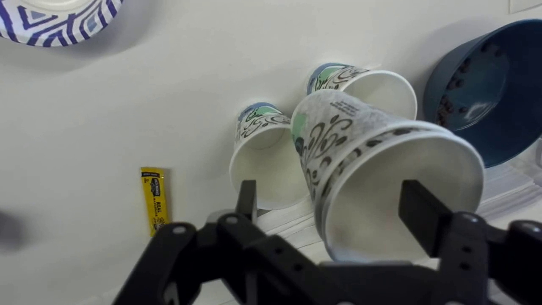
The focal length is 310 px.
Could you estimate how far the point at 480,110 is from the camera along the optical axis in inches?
16.67

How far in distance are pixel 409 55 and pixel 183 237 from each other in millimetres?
358

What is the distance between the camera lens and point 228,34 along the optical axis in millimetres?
321

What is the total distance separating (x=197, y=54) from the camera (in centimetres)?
32.5

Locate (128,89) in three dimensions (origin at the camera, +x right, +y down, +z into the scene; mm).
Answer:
(-153, -70, 328)

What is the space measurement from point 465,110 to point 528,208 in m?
0.14

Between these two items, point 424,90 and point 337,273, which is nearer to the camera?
point 337,273

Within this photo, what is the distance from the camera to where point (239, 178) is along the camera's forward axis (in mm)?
299

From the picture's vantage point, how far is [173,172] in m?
0.38

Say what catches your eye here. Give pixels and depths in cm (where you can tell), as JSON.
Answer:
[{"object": "yellow packet", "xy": [155, 199], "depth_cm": 38.8}, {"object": "back cups", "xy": [271, 165], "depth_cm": 37.1}, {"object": "nested cups", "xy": [325, 139]}]

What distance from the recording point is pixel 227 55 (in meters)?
0.33

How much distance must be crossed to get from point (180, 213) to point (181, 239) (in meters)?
0.32

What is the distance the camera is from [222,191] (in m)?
0.41

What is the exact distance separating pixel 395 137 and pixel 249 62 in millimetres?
230

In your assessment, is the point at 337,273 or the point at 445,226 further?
the point at 445,226

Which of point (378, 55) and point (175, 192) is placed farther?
point (175, 192)

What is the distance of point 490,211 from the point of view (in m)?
0.38

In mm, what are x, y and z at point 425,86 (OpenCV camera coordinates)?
(192, -87, 393)
